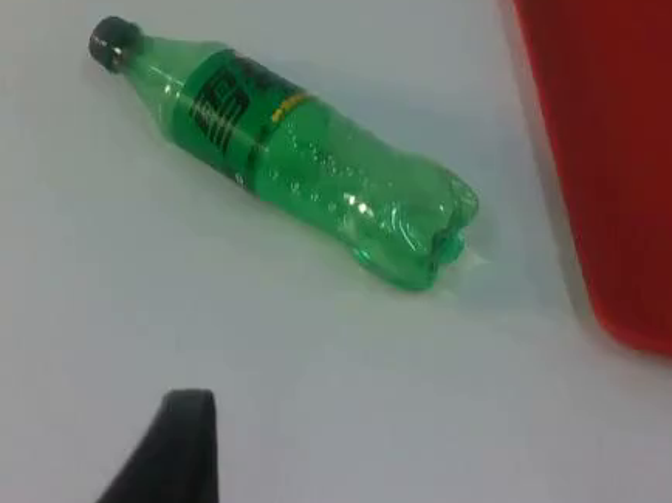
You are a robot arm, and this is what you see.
Picture this frame reflected across its vertical center line. On which side of the dark cap at x=116, y=36, right or left, does the green bottle at x=395, y=206 land? left
Picture this frame reflected across its horizontal center line. On which side of the dark cap at x=116, y=36, left or right, does the green bottle at x=395, y=206 land? right
Two boxes are each made to snugly fit one item, the dark cap at x=116, y=36 or the green bottle at x=395, y=206. Which box is made for the dark cap at x=116, y=36, the smaller box or the bigger box? the smaller box
If pixel rows were numbered from the bottom of the photo upward, which of the green bottle at x=395, y=206 or the dark cap at x=116, y=36 would sit on a higher-numbered row? the dark cap
If this picture were rotated 90 degrees clockwise, which of the dark cap at x=116, y=36 or the green bottle at x=395, y=206 would be further left? the green bottle
